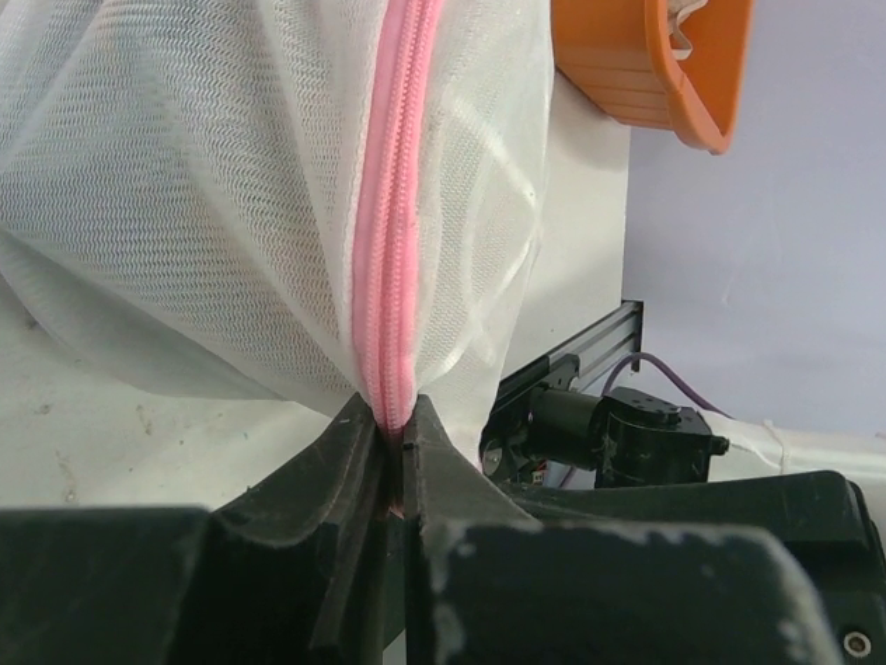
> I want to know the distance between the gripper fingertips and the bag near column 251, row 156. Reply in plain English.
It's 6.6 cm.
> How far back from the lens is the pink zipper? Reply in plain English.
11.9 cm, roughly.
